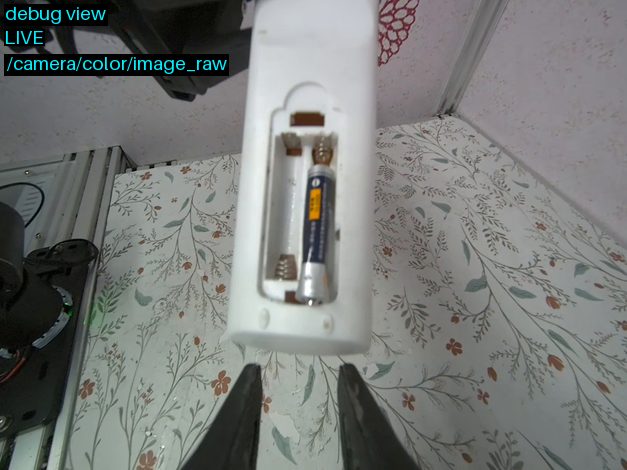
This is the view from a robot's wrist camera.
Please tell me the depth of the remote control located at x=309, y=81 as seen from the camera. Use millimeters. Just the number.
89

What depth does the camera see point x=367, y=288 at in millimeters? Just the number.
84

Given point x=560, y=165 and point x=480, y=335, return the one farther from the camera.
point x=560, y=165

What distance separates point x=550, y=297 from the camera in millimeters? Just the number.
344

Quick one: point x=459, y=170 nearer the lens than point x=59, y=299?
No.

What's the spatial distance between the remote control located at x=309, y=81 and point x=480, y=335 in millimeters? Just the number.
328

